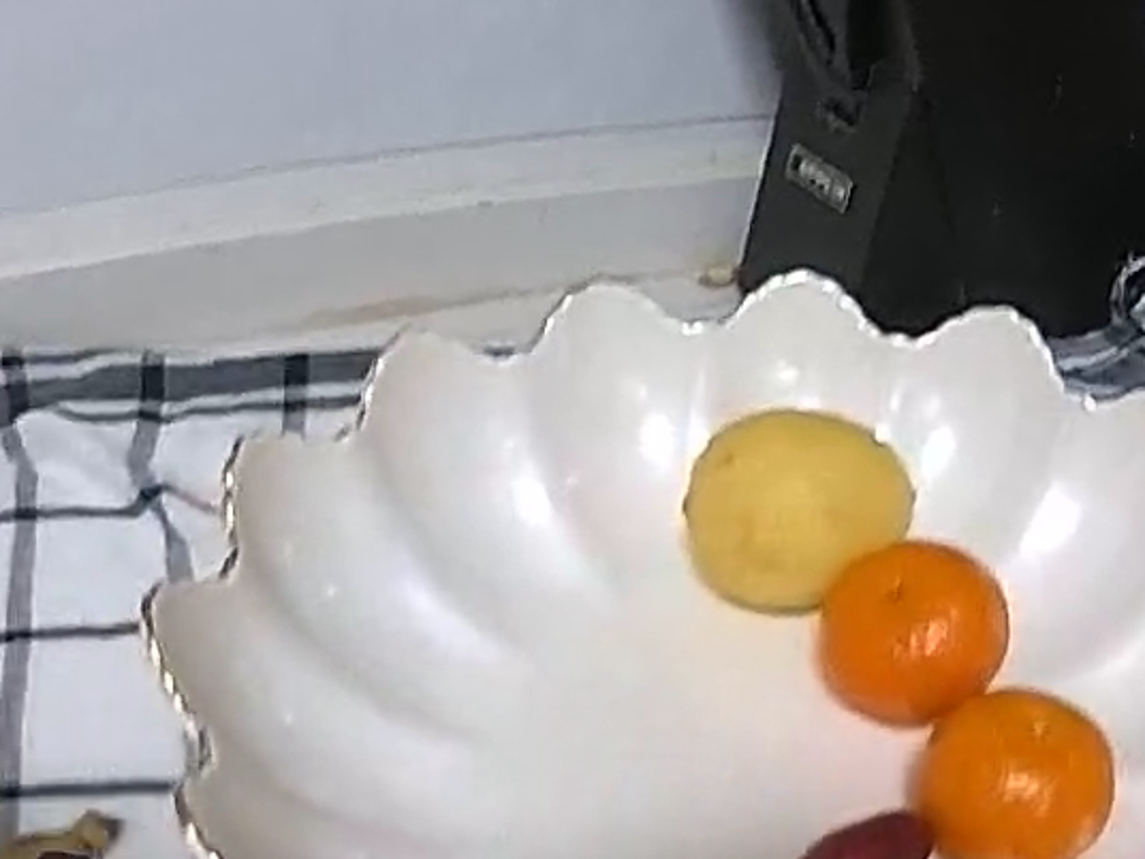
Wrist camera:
- Toward the white scalloped bowl near x=535, y=603: must the yellow lemon shift left or right in the frame?
- Left
- In terms of the image's left and right, which way does the white scalloped bowl near x=535, y=603 go to reach the knife block near x=962, y=48?
- Right
- Is the yellow lemon narrow enough to fit between fingers with a 5.8 inches opening?
- Yes
- Picture-wise, is the knife block near x=962, y=48 up or down from the yellow lemon?
- Up
